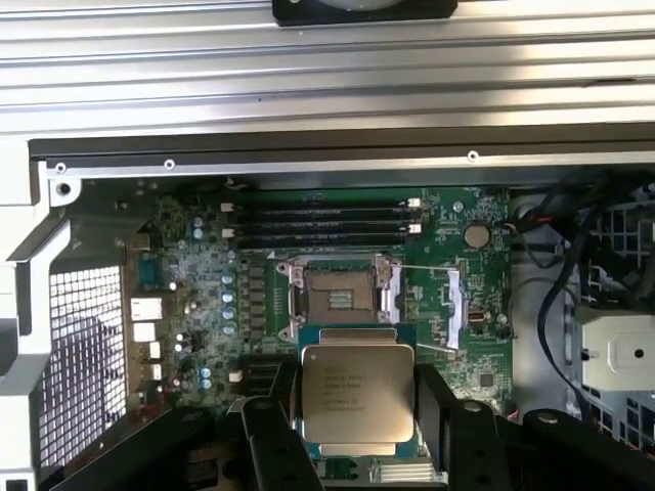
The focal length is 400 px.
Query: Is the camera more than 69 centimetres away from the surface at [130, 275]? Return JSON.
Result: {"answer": false}
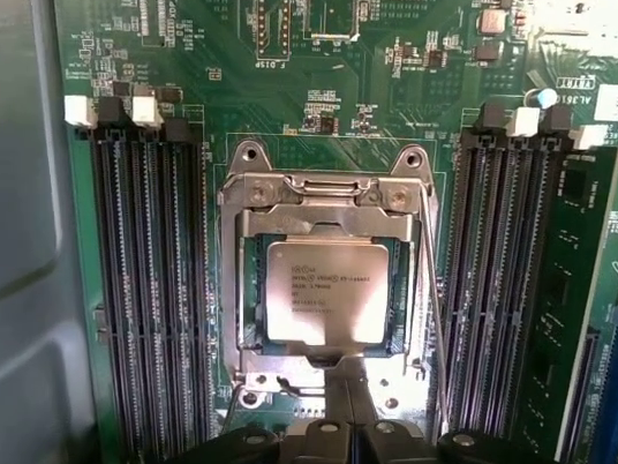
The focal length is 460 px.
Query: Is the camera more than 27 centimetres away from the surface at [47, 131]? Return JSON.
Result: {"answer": false}
